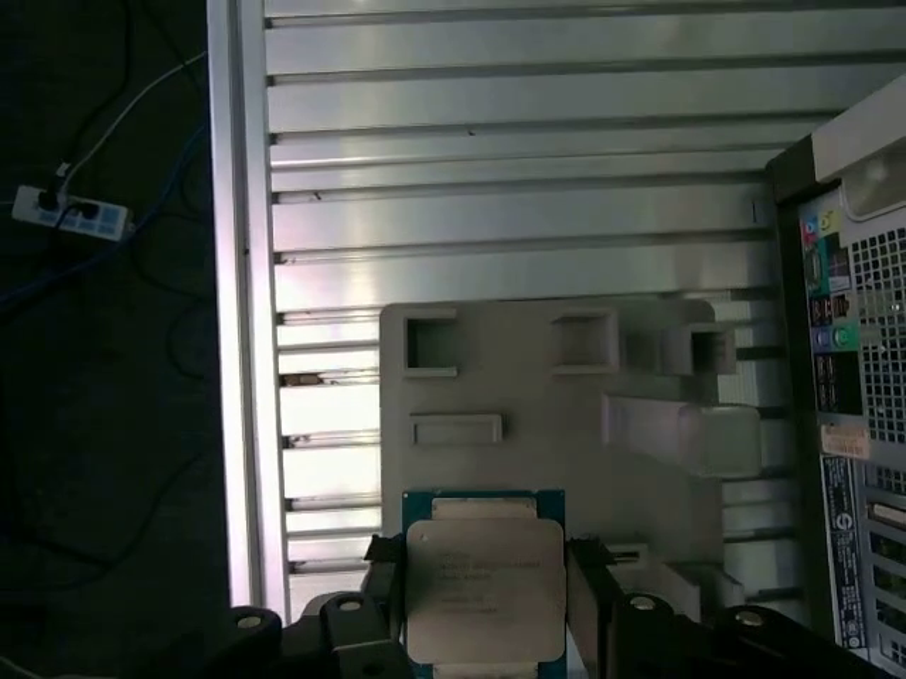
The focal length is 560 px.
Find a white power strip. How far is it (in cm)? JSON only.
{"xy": [72, 218], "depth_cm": 115.6}
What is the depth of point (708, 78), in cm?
37.6
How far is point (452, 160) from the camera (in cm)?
37.1
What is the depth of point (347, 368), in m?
0.362
